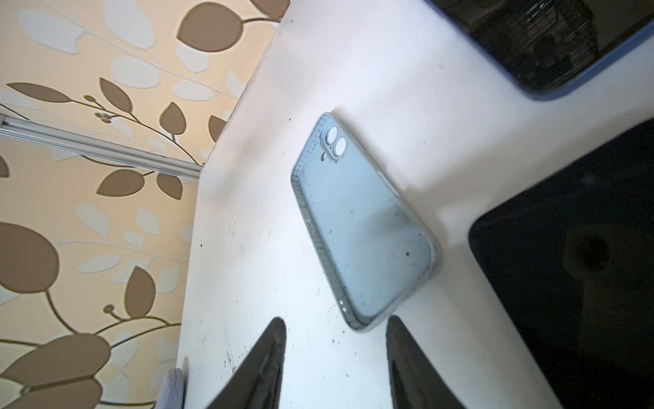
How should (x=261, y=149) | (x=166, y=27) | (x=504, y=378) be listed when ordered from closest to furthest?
1. (x=504, y=378)
2. (x=261, y=149)
3. (x=166, y=27)

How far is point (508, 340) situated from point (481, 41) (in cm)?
12.5

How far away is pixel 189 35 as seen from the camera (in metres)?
0.400

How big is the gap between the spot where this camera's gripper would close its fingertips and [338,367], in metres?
0.078

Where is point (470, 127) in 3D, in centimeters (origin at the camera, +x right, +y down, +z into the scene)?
(6.7, -3.3, 11.4)

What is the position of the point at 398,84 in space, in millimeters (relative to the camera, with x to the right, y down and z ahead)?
(43, -72, 155)

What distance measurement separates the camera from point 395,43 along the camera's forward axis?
16.3 cm

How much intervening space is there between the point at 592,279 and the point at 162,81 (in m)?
0.636

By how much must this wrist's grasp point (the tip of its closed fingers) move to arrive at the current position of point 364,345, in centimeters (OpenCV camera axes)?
(1.9, 3.2, 4.4)

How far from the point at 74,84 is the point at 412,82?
65.7 cm

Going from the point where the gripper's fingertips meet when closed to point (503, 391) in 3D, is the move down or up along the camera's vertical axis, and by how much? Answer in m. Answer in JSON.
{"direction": "down", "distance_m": 0.018}

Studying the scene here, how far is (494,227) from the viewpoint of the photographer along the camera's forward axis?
9.3 cm

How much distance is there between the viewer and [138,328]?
52.6 cm

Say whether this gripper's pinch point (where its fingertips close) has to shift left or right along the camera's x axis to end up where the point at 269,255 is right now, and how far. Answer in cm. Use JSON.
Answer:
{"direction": "left", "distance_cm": 7.0}

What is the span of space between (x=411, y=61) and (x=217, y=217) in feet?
1.387

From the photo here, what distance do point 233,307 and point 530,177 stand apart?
33.4 centimetres

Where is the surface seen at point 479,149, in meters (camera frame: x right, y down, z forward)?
(0.068, -0.022, 0.109)

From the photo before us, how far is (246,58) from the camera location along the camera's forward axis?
444 millimetres

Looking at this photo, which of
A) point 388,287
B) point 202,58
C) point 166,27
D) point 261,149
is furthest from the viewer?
point 202,58

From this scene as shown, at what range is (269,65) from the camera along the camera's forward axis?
37.3 centimetres

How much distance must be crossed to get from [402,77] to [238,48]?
40.0 centimetres

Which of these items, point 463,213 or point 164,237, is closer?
point 463,213

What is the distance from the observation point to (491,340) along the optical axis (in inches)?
3.63

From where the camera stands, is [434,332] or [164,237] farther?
[164,237]

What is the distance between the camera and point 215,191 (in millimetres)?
497

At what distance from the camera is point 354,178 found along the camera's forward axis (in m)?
0.170

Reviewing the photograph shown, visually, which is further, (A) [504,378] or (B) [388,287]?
(B) [388,287]
